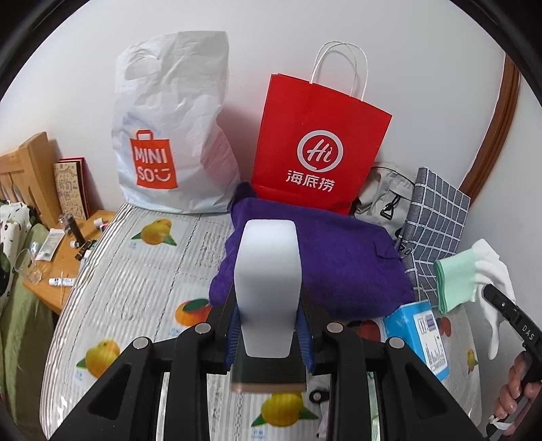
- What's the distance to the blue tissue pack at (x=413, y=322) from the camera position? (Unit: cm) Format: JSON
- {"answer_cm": 24.9}
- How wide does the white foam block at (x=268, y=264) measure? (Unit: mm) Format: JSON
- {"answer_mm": 30}
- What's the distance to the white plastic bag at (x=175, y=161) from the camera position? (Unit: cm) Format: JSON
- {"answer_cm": 27.1}
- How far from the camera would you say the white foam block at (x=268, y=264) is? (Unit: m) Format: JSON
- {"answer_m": 0.090}
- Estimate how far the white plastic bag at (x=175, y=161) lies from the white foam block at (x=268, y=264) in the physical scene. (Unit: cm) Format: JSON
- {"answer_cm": 25.6}
